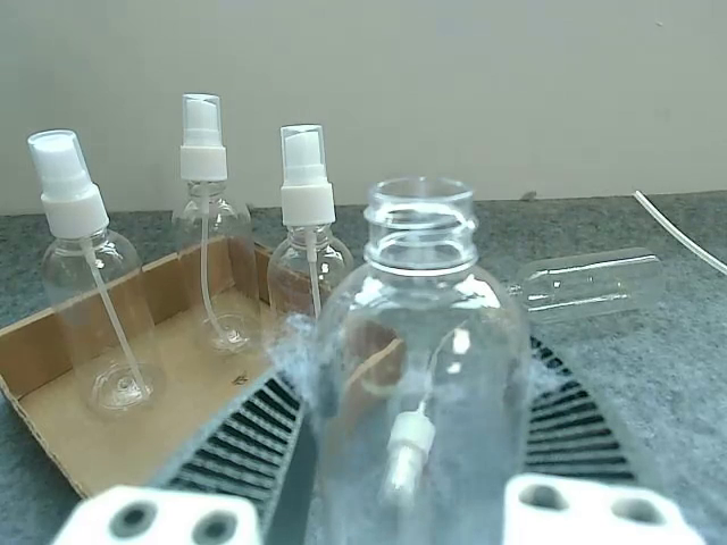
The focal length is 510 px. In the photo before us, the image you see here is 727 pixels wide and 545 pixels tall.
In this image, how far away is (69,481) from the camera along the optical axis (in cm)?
22.1

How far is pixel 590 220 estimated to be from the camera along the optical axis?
473 millimetres

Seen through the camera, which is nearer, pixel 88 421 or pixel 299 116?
pixel 88 421

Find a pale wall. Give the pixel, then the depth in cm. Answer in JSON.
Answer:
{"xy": [454, 80], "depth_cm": 42.4}

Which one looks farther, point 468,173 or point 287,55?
point 468,173

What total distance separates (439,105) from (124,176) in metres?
0.271

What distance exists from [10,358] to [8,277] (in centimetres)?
15.4

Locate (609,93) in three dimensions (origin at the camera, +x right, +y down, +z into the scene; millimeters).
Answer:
(214, -153, 448)

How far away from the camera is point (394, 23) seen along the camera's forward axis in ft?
1.295

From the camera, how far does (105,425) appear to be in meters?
0.266

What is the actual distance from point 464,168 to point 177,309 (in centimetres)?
27.4

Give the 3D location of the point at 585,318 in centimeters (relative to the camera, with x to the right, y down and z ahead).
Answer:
(15.0, 3.3, 34.7)

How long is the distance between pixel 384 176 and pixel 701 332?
26.7 centimetres

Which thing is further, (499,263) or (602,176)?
(602,176)

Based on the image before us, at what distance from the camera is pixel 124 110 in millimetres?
405

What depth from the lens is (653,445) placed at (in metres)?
0.256

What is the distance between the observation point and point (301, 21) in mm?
386

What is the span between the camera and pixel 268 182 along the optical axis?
0.449 metres
